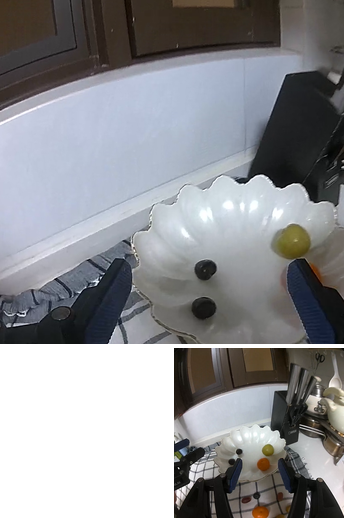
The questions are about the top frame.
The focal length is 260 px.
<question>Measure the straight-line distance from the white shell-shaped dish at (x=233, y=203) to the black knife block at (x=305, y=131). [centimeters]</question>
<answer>15.8 centimeters</answer>
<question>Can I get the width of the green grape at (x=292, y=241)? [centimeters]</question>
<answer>4.9 centimeters</answer>
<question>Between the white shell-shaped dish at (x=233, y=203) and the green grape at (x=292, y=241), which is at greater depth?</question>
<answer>The white shell-shaped dish</answer>
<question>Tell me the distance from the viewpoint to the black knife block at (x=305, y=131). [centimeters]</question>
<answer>34.7 centimeters</answer>
